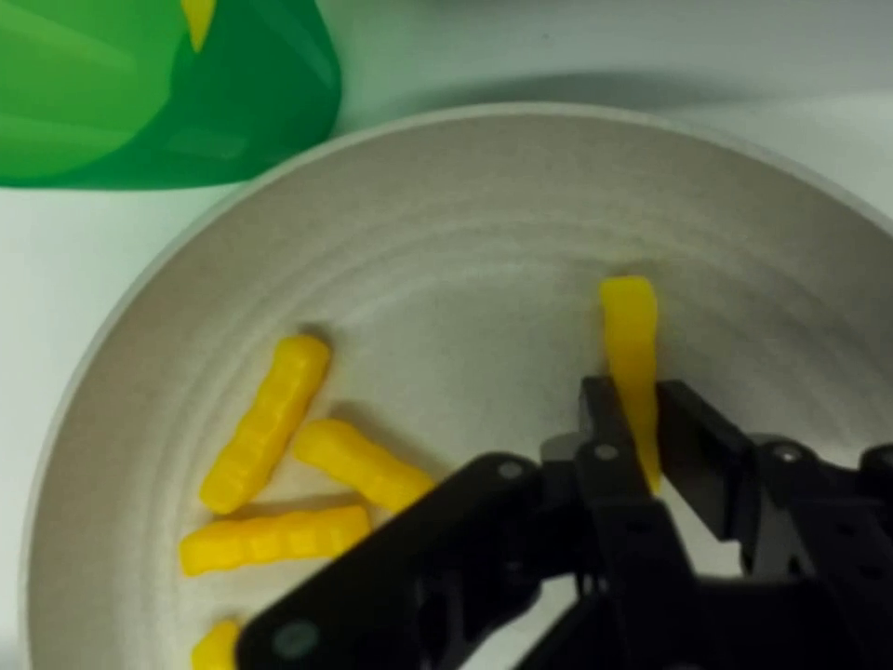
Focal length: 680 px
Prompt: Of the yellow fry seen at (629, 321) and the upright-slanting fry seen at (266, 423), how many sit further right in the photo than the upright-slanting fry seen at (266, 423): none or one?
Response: one

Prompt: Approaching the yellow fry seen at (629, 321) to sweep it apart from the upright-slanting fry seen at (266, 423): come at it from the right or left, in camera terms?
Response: left

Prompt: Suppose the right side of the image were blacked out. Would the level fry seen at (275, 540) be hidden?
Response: no

